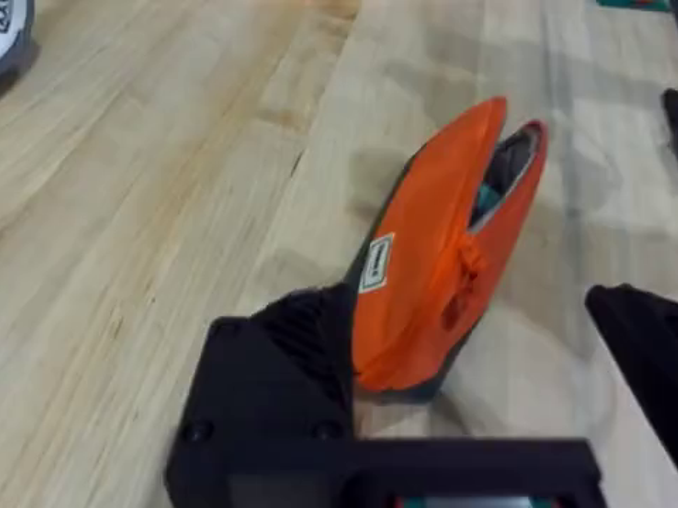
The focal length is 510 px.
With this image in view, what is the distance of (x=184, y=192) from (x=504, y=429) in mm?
258

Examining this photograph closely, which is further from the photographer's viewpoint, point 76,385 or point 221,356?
point 76,385

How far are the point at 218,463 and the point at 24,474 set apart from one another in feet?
0.638

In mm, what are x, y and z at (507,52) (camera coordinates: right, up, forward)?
(190, 226, 575)

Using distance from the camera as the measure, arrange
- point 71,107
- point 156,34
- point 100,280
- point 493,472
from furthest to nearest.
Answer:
point 156,34 > point 71,107 > point 100,280 > point 493,472

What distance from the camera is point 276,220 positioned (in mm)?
356

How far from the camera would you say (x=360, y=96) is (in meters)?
0.457

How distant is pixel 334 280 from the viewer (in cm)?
34.2

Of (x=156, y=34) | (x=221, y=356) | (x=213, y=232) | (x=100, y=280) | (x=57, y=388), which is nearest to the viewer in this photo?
(x=221, y=356)

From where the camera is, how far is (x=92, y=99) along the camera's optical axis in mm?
372

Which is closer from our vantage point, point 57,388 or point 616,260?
point 57,388

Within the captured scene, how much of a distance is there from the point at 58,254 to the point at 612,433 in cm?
36.4

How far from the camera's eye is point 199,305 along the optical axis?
30.6cm

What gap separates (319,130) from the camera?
41.9 centimetres

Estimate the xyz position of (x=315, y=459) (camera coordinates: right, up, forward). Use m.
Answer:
(-0.004, -0.038, 0.094)

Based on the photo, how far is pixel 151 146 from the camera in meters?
0.363

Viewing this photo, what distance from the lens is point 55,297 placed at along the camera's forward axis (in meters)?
0.287

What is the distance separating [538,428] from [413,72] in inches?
13.49

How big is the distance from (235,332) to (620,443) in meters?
0.308

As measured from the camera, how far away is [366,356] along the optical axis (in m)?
0.277

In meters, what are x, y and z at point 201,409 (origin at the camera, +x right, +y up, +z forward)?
(-0.030, -0.034, 0.112)

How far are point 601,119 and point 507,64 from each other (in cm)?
11.8

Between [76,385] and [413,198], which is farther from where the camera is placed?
[413,198]
